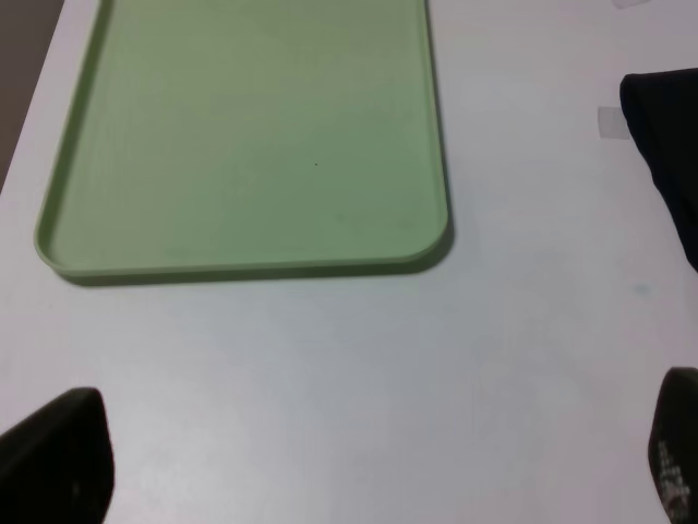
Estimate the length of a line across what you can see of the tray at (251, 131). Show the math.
Real span ≈ 25.7 cm
Edge pixels: (61, 143), (442, 143)
Span in pixels = 442 - 61 = 381 px
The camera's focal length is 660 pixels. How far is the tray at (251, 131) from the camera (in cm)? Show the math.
Distance from the camera = focal length · real span / span in pixels = 660 · 25.7 / 381 = 44.5 cm
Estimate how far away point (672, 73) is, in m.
0.449
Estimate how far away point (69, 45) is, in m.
0.515
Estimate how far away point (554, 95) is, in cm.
46.1
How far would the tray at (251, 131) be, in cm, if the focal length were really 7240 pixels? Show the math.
Distance from the camera = focal length · real span / span in pixels = 7240 · 25.7 / 381 = 488.4 cm
